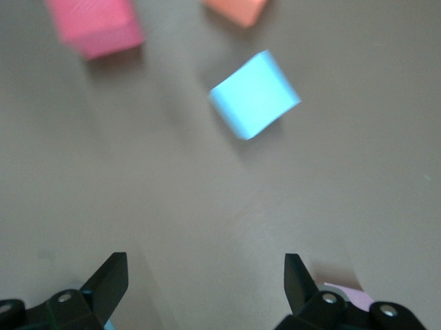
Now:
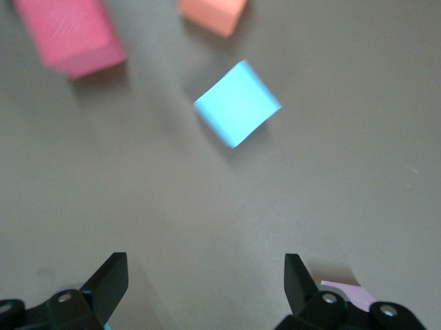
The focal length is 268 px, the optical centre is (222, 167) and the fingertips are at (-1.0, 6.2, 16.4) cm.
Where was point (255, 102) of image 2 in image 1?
[273, 94]
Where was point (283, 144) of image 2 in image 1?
[297, 140]
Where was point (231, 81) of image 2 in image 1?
[250, 71]
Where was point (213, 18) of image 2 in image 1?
[236, 6]
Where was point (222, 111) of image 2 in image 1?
[239, 101]
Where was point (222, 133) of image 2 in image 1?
[236, 124]
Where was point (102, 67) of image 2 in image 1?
[118, 48]
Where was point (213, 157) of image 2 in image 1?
[225, 149]
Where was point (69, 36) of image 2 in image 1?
[88, 13]
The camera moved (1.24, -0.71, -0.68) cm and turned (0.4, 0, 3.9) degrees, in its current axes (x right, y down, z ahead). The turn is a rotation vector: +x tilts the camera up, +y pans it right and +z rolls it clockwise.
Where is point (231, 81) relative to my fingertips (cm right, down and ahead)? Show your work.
Match in image 1: (250, 71)
Lens distortion: small, but the shift is too small to rely on once the turn is undone
Estimated depth ≈ 26.0 cm
Right of the camera = (x - centre x) * depth / focal length = (231 - 222) * 26.0 / 268 = 0.9 cm
Down from the camera = (y - centre y) * depth / focal length = (81 - 167) * 26.0 / 268 = -8.3 cm
Offset = (right, down, depth) - fingertips = (0.9, -8.3, 26.0) - (-1.0, 6.2, 16.4) = (1.9, -14.5, 9.6) cm
Between the fingers? no
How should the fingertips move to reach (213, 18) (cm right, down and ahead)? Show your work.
Match in image 1: (236, 6)
Lens distortion: small
With the camera's turn undone = (236, 6) rotated by (-0.4, 0, -3.9) degrees = (225, 8)
Disparity in x = 225 - 213 = 12 px
Pixels from centre = 225 - 222 = 3 px
Depth = (focal length * move right - pixels from centre * move ahead) / disparity = (268 * 1.24 - 3 * (-0.68)) / 12 = (332.32 - (-2.04)) / 12 = 334.36 / 12 = 27.9 cm
Right of the camera ≈ -0.9 cm
Down from the camera ≈ -15.8 cm
Offset = (right, down, depth) - fingertips = (-0.9, -15.8, 27.9) - (-1.0, 6.2, 16.4) = (0.1, -22.0, 11.5) cm
Between the fingers? no
